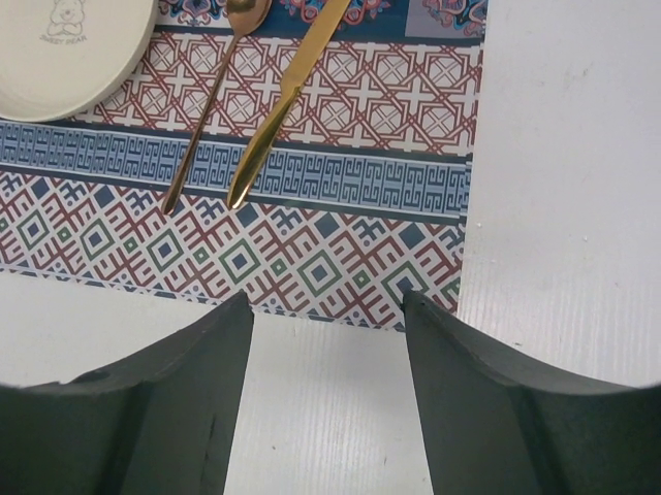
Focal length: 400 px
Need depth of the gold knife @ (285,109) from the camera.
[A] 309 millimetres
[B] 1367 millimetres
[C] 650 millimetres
A
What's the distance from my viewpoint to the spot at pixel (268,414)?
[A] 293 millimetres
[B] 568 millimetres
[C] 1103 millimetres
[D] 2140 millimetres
A
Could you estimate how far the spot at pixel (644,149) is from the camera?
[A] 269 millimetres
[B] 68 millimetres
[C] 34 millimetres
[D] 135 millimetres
A
